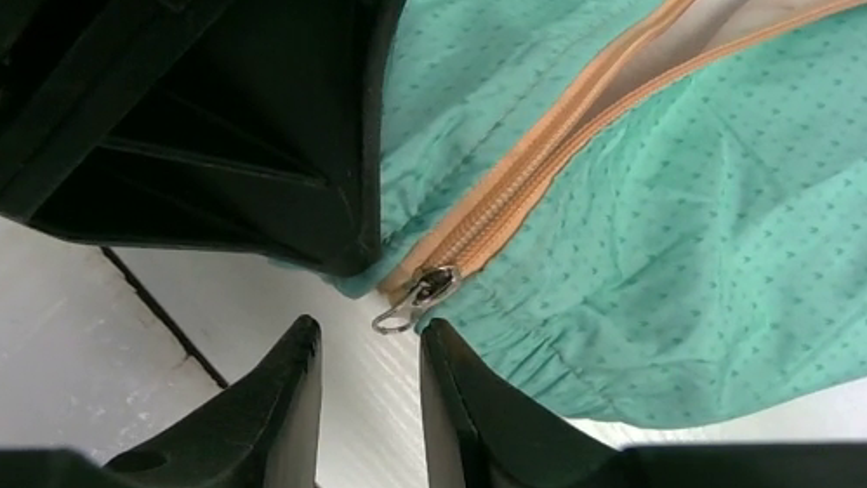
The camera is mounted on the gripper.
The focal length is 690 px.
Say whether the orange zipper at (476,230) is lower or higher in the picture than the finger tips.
higher
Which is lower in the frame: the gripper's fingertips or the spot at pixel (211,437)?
the spot at pixel (211,437)
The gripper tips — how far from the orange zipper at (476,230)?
36 millimetres
